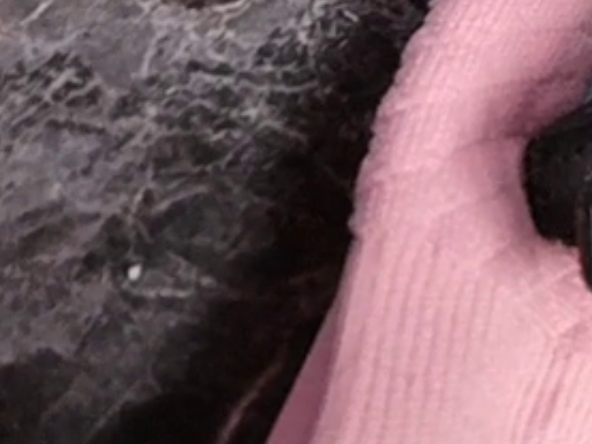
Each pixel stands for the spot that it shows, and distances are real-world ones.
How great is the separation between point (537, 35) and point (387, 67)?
23mm

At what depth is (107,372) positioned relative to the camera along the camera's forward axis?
8.5 centimetres

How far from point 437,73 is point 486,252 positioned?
0.025 metres

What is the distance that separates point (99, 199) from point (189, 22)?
26mm

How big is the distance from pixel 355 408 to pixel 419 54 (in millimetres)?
48

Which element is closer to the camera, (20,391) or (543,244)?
(20,391)

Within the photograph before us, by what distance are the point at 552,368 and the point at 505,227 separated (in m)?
0.023

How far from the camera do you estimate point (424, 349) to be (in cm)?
9.0

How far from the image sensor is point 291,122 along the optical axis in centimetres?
9.8

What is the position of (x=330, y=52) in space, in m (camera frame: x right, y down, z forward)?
(0.004, -0.024, 0.102)

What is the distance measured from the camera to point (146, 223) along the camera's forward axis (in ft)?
0.291

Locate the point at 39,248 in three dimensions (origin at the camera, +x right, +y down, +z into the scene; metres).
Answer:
(-0.030, 0.003, 0.083)

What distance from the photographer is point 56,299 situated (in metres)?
0.083

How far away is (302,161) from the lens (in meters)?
0.098

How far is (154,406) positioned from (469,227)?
0.047 m

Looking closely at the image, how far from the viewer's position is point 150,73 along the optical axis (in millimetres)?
91

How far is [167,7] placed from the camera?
9.2cm

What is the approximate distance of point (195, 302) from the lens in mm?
90

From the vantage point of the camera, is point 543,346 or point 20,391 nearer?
point 20,391

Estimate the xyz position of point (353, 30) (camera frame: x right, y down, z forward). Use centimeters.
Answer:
(0.8, -2.8, 10.4)
